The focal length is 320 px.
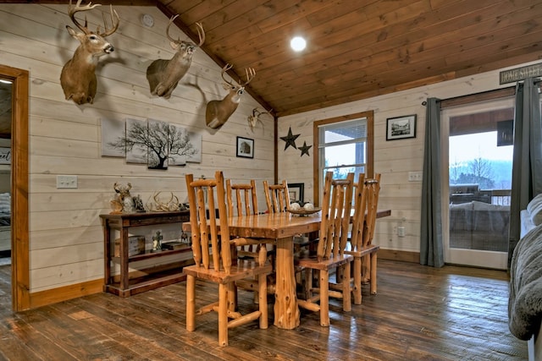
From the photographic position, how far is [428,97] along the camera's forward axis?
4.06 m

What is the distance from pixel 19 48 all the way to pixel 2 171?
398 cm

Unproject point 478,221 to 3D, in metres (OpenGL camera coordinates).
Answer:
(2.48, -0.49, -3.80)

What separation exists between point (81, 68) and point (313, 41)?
2.52 meters

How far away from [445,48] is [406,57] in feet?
1.33

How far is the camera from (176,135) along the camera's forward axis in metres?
3.98

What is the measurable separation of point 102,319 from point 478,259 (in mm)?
3973

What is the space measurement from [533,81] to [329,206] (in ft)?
9.10

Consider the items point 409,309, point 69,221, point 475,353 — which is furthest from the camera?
point 69,221

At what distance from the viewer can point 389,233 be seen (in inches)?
172

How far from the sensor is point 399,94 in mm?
4305

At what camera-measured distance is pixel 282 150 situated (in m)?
5.57

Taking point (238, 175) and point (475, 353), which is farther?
point (238, 175)

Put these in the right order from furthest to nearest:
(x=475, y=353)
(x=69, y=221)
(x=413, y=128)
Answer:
(x=413, y=128) > (x=69, y=221) > (x=475, y=353)

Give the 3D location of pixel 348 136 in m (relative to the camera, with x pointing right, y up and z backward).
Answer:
(1.19, 0.68, -4.92)

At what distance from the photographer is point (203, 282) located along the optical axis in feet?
11.2

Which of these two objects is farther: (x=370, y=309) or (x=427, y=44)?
(x=427, y=44)

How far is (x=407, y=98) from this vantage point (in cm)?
424

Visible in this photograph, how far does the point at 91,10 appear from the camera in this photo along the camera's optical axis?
10.6 ft

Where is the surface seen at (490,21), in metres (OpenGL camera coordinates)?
(2.14, 1.55, -3.11)

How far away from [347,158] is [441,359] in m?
3.44

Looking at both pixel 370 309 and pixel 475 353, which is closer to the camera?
pixel 475 353

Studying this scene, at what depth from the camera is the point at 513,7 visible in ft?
9.64
